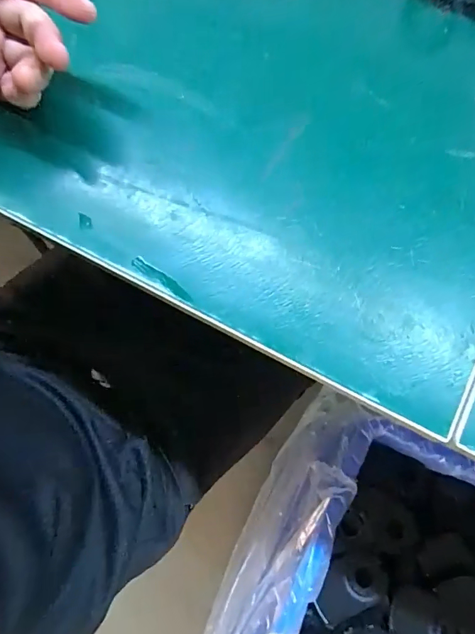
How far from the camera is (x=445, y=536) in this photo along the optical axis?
50.0 cm

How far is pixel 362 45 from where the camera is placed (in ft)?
1.225

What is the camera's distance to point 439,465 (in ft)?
1.560

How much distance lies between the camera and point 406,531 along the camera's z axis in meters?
0.505

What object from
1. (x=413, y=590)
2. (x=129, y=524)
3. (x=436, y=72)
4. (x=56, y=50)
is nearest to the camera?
(x=56, y=50)

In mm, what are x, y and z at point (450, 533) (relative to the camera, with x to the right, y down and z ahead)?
(266, 268, 501)

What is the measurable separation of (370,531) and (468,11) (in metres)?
0.532

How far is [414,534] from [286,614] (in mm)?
185

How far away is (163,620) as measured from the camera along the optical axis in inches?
36.03

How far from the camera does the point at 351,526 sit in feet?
1.661

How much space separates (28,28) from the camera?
224 millimetres

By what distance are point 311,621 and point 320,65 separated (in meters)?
0.615

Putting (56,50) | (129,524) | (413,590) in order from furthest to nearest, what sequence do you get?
(413,590)
(129,524)
(56,50)

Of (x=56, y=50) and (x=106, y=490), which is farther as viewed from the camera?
(x=106, y=490)

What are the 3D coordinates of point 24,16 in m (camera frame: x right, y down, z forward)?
(-0.112, -0.159, 0.226)

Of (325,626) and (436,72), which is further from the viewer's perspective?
(325,626)

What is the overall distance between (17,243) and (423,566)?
1.470 m

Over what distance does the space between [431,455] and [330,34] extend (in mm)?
452

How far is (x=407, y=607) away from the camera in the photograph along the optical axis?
1.529ft

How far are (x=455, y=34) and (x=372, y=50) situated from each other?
0.094 metres

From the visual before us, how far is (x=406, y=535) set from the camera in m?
0.503

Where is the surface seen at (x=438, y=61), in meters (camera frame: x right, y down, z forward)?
(0.163, -0.206, 0.323)

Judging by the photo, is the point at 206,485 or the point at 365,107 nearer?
the point at 365,107
